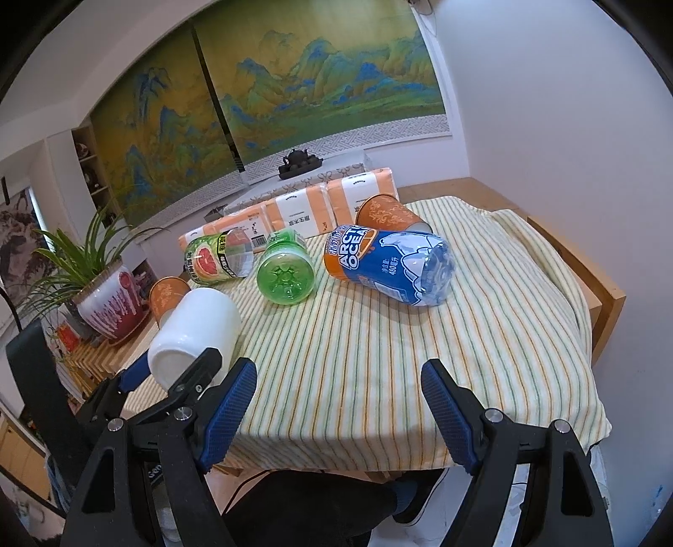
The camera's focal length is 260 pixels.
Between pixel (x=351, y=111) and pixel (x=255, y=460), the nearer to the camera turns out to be pixel (x=255, y=460).
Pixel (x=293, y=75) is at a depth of 1.247 metres.
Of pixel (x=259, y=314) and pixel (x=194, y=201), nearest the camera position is pixel (x=259, y=314).
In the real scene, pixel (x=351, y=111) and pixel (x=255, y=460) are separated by 1.791 metres, point to point.
